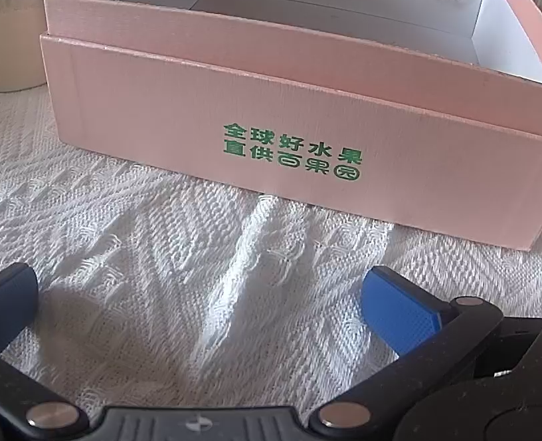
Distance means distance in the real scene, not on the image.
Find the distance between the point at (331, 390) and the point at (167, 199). 91 millimeters
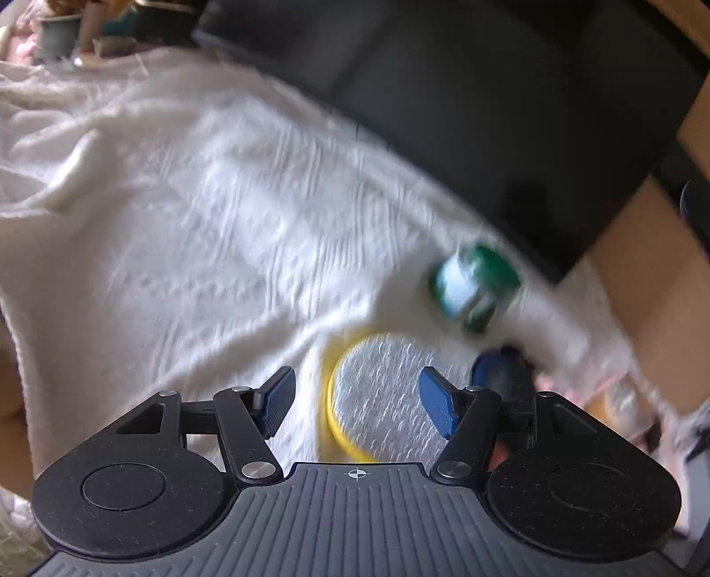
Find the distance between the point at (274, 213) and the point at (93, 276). 158 millimeters
